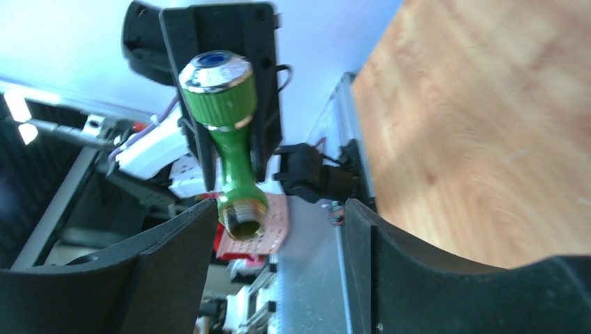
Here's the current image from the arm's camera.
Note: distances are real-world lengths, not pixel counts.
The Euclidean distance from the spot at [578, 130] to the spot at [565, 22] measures 10.3 centimetres.
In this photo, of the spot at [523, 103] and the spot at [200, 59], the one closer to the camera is the spot at [200, 59].
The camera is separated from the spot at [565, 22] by 26.2 centimetres.
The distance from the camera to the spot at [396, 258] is 7.6 centimetres.
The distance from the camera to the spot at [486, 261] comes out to 28.3 centimetres.
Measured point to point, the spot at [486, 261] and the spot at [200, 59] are 30.4 centimetres apart.
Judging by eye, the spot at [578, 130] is 23.4 centimetres from the camera.
